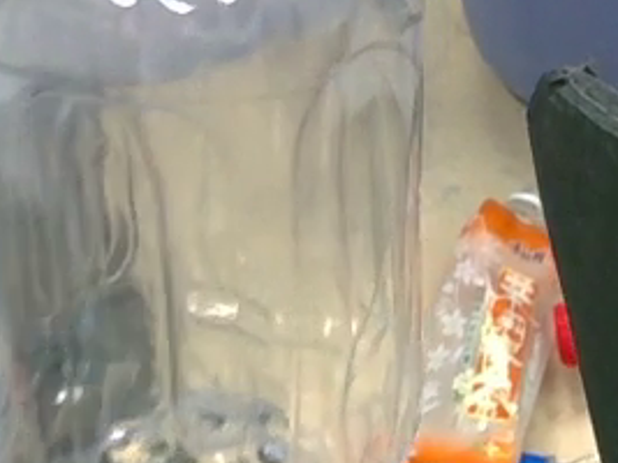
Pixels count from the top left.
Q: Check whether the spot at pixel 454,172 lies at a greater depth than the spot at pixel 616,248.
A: Yes.
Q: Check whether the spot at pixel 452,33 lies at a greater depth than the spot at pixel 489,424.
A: Yes.
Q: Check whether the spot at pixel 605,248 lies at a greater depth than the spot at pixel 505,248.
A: No.
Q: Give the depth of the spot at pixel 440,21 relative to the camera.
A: I'd estimate 741 mm.
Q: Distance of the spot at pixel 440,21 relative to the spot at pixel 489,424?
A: Roughly 359 mm.
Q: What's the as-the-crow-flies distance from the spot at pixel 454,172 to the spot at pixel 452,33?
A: 144 mm or so.
